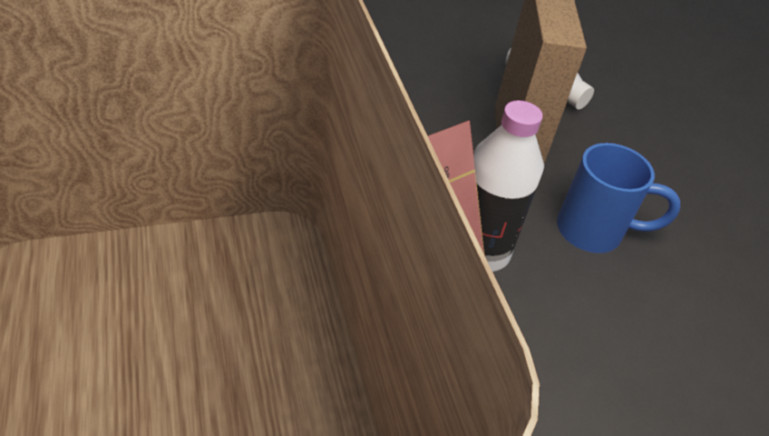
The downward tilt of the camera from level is 46°.
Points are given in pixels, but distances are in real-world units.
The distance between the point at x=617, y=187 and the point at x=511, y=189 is 11.6cm.
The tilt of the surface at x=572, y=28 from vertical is 90°.
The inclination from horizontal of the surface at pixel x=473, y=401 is 90°.
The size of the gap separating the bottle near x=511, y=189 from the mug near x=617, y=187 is 5.9cm.
